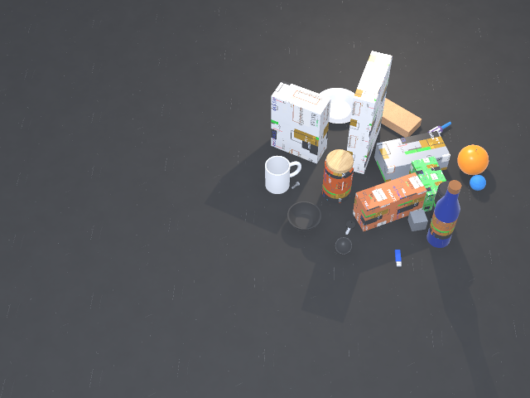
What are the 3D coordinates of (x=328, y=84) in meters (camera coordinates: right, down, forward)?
(0.191, -0.343, 2.391)

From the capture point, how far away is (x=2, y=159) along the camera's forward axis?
223.0cm

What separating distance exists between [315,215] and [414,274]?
0.990ft

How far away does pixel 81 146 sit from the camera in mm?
2257

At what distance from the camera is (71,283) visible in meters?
1.996

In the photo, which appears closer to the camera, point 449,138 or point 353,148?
point 353,148

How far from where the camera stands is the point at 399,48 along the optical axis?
248.0 centimetres

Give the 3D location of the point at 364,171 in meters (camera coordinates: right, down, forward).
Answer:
(0.276, -0.077, 2.193)

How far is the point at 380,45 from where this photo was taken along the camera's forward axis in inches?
97.99

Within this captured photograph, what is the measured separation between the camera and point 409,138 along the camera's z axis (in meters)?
2.185

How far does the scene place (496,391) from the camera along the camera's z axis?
182.4cm

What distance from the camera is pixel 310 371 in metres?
1.855

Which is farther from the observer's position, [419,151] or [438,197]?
[419,151]

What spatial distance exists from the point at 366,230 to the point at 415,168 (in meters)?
0.211

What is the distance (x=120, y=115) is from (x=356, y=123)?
2.355 ft

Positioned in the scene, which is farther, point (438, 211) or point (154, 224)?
point (154, 224)

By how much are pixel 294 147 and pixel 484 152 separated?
516 millimetres
